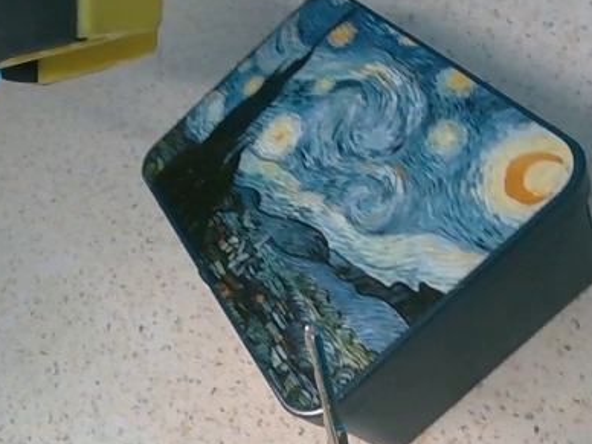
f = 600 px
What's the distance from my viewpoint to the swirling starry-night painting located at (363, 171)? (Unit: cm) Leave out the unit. 22.4
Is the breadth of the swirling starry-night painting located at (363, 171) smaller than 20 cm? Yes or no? yes
